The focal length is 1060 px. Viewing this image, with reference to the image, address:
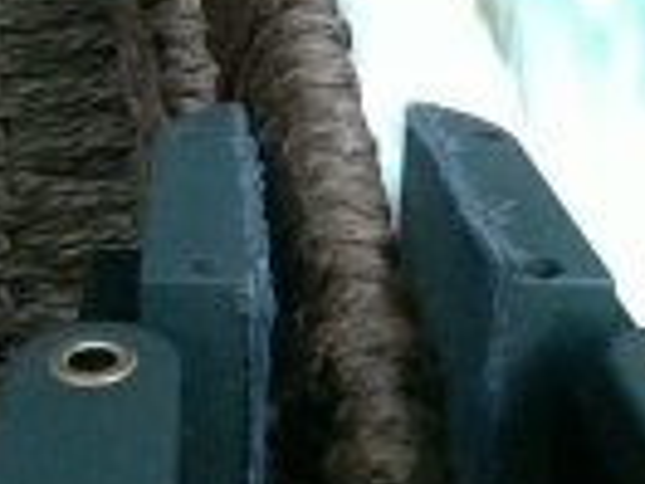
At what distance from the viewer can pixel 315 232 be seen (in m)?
0.10

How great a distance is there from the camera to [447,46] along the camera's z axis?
0.26m

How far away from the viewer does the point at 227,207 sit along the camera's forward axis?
0.284ft

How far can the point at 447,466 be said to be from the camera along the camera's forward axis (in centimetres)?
8.5

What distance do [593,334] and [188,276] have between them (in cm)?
2.9

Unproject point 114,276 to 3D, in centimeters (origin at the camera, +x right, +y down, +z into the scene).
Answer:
(-1.7, 0.3, 8.6)

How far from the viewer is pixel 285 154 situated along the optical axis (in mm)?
101

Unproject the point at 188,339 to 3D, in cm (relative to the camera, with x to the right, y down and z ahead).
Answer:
(-1.0, 0.7, 7.8)

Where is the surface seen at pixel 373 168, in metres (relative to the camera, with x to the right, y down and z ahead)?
(0.005, -0.007, 0.099)

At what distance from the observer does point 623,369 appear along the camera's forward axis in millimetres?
72

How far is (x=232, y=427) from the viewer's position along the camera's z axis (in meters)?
0.08

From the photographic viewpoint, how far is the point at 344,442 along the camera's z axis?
0.283ft

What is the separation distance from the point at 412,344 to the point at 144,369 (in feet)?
0.09

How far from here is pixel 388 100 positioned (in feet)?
0.82
